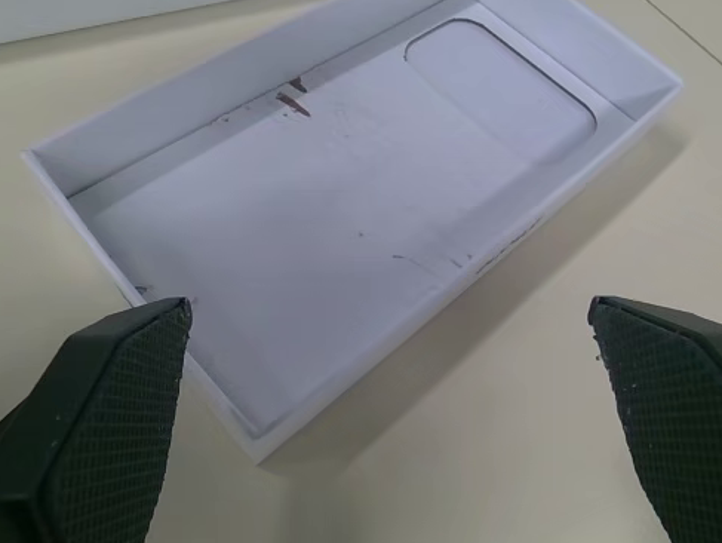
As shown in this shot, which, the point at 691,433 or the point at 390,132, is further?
the point at 390,132

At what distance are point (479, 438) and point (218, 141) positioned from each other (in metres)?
0.126

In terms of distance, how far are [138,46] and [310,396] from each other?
0.145 meters

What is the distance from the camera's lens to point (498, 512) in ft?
0.473

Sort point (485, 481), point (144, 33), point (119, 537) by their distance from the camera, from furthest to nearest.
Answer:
1. point (144, 33)
2. point (485, 481)
3. point (119, 537)

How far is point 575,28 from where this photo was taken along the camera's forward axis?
0.233m

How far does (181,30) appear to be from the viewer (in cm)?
21.4

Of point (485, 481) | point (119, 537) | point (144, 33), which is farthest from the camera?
point (144, 33)

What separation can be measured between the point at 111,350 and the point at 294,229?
0.379 feet

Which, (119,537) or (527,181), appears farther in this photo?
(527,181)

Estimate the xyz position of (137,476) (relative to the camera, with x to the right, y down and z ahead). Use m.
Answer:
(-0.028, 0.026, 0.073)

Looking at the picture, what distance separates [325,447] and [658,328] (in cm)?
8.7

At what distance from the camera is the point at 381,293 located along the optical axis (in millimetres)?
177

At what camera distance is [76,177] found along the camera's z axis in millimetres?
174

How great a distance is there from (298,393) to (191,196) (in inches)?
2.89

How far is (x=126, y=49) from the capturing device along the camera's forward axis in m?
0.205

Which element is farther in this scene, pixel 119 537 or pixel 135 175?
pixel 135 175

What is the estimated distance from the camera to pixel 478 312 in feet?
0.575

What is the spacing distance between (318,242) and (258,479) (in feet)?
0.247

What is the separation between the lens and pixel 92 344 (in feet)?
0.237

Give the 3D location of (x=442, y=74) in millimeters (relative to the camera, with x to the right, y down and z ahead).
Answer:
(32, -78, 233)

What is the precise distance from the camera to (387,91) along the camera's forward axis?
0.223 meters

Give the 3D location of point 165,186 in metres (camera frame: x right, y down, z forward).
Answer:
(-0.062, -0.027, 0.184)
